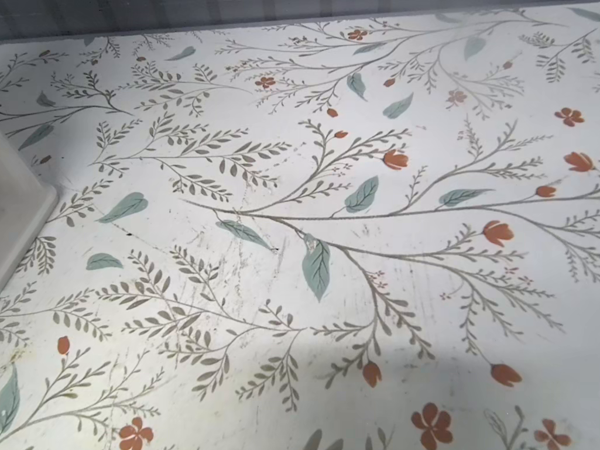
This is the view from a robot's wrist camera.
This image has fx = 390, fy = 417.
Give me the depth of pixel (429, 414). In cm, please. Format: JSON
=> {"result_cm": 16.1}
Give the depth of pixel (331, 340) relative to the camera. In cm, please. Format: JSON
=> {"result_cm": 18.5}
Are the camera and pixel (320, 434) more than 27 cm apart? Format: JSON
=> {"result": false}
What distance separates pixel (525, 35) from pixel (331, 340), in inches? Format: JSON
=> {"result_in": 11.5}
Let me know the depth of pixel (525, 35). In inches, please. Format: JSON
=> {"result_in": 13.0}
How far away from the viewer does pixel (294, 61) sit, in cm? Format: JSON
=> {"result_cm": 33.4}
